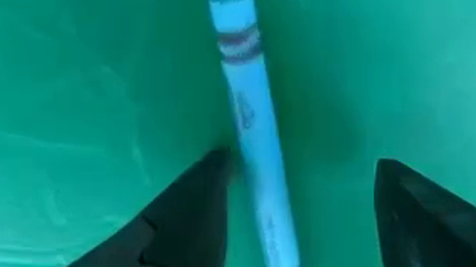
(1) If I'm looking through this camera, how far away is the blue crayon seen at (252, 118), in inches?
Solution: 4.3 in
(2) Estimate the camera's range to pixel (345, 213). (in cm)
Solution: 13.5 cm
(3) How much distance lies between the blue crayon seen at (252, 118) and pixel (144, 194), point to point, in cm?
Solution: 3.6 cm
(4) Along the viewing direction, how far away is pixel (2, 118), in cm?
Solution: 11.3 cm
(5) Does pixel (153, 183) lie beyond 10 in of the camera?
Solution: No
